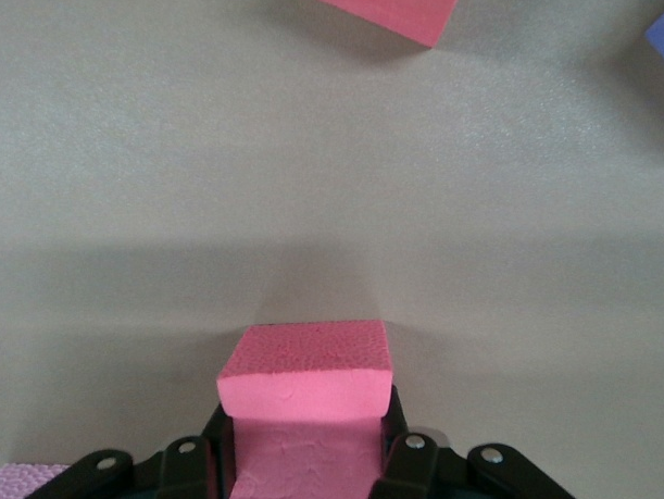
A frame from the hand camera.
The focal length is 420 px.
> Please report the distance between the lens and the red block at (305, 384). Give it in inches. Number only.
5.2
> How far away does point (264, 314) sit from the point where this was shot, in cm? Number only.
19.0
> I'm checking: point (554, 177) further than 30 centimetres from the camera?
No.
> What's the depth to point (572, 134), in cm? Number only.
17.0
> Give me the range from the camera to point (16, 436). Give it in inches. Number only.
8.2
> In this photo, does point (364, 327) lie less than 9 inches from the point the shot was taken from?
Yes.
